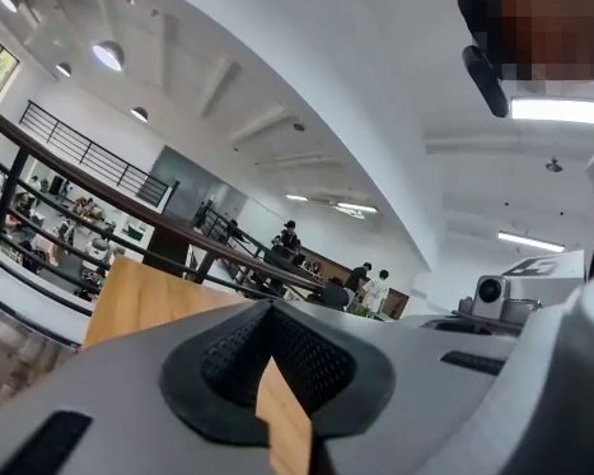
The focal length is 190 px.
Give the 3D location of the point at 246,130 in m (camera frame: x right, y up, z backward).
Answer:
(-1.349, 2.904, -4.599)

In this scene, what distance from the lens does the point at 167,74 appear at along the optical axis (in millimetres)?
3037

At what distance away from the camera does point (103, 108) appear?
315.7cm

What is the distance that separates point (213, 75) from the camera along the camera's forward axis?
9.715 feet

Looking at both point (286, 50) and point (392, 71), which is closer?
point (286, 50)

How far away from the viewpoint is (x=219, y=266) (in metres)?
3.74

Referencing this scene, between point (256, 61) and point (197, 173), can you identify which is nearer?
point (256, 61)

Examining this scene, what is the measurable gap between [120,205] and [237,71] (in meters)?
3.62

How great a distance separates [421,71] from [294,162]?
12.221 ft

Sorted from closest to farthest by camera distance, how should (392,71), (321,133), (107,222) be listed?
1. (321,133)
2. (392,71)
3. (107,222)

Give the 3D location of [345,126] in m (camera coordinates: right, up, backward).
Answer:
(0.416, 0.885, -1.403)

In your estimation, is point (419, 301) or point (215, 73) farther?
point (419, 301)

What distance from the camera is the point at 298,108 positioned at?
1.22 meters

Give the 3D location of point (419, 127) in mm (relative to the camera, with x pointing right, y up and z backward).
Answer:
(1728, 1424, -2199)

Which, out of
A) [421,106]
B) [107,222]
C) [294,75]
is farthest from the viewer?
[107,222]

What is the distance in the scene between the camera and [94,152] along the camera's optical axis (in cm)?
334.8

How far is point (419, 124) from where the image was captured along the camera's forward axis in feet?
7.16

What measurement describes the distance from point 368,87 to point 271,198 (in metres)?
5.85

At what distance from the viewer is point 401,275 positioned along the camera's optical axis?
14.440 ft

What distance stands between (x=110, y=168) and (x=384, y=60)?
6809 mm

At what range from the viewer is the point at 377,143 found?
1724 millimetres

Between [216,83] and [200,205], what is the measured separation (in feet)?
13.09

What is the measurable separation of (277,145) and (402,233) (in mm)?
3768
